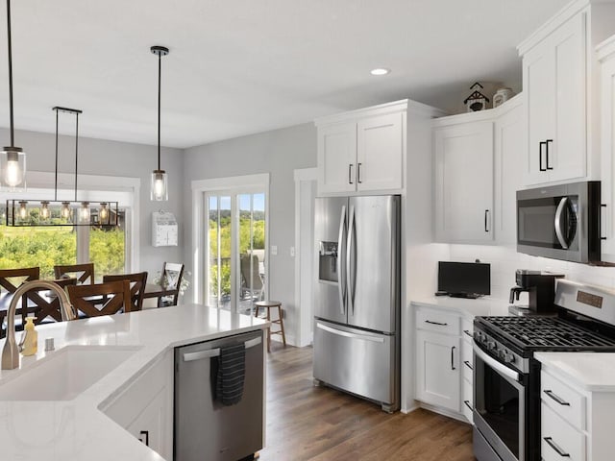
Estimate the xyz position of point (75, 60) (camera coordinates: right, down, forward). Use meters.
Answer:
(-1.58, -1.16, 3.19)

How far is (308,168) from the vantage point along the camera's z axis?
5.16 meters

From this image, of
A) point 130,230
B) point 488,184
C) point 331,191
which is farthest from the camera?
point 130,230

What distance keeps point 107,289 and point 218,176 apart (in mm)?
3054

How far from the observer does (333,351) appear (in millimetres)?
3932

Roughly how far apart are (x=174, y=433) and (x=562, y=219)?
2.19 metres

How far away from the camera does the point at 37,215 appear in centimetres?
565

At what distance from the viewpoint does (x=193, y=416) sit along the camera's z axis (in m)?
2.39

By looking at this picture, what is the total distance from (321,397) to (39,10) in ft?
10.7

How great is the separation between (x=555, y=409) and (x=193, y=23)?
2614 millimetres

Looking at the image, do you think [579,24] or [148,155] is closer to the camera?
[579,24]

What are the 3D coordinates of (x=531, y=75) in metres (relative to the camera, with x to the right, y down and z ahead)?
(1.29, -0.89, 2.70)

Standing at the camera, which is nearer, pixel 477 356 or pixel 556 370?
pixel 556 370

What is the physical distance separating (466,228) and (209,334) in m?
2.14

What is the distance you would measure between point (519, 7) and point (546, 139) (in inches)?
27.7

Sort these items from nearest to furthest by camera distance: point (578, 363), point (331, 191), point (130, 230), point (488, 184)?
point (578, 363) → point (488, 184) → point (331, 191) → point (130, 230)

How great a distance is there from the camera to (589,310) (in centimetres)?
248

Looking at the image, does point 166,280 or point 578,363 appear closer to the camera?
point 578,363

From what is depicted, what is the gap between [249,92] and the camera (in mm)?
3945

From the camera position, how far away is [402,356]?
3611 mm

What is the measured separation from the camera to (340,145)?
3.99m

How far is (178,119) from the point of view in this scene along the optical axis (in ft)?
16.3

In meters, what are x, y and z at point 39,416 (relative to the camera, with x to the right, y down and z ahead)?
(-0.76, 0.53, 1.33)
